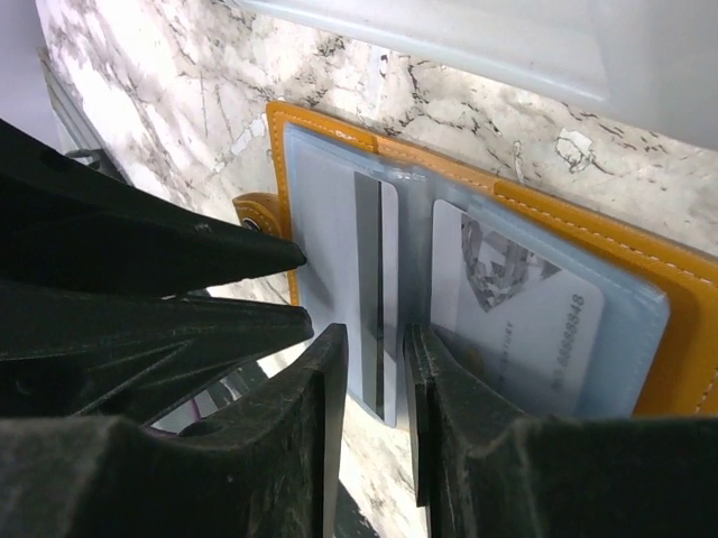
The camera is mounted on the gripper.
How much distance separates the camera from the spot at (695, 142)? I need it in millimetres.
50 mm.

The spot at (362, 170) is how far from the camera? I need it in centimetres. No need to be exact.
14 cm.

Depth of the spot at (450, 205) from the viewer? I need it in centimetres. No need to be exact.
12 cm.

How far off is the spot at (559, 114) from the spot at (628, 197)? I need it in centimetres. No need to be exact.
2 cm.

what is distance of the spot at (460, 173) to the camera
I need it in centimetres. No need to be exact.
12 cm.

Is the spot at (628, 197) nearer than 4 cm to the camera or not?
No.

